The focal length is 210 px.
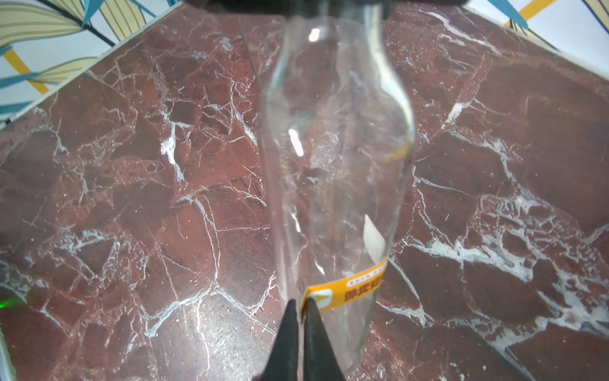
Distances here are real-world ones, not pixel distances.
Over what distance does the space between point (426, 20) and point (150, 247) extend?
1.590ft

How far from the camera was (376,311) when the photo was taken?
0.211 m

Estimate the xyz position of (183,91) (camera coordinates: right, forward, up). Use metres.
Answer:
(-0.175, 0.322, 0.134)

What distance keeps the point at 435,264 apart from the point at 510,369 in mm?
95

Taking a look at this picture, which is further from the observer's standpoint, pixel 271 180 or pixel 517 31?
pixel 517 31

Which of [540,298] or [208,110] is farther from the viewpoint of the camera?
[208,110]

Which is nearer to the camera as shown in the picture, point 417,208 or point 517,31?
point 417,208

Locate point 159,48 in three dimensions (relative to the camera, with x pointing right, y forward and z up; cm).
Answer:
(-23.4, 35.8, 21.7)

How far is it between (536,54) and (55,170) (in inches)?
26.75

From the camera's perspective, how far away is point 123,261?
24.8 cm

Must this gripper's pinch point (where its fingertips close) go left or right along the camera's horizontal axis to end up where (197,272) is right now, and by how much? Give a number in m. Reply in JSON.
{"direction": "left", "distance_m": 0.113}

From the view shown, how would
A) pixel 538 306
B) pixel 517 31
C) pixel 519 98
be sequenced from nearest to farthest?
pixel 538 306 → pixel 519 98 → pixel 517 31

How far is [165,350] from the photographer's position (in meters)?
0.216

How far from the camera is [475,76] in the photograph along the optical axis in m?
0.288

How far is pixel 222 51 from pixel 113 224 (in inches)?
10.98

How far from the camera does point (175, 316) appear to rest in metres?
0.225

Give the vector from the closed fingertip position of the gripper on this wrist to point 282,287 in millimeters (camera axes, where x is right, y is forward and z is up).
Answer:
(-18, 129, -47)

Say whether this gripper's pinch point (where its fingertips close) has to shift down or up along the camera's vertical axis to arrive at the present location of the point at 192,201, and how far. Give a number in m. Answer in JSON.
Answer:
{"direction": "up", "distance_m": 0.035}

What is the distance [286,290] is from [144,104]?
1.054 feet

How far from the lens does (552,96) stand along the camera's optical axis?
269mm

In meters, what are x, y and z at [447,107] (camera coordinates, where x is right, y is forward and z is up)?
(0.191, 0.276, 0.097)

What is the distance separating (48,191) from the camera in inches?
11.29

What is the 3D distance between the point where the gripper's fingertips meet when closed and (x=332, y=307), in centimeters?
1.8

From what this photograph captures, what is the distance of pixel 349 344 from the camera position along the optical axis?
19.8cm

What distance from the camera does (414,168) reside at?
0.254 meters

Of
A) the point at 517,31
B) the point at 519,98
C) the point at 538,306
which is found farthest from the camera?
the point at 517,31

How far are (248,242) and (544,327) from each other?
292mm
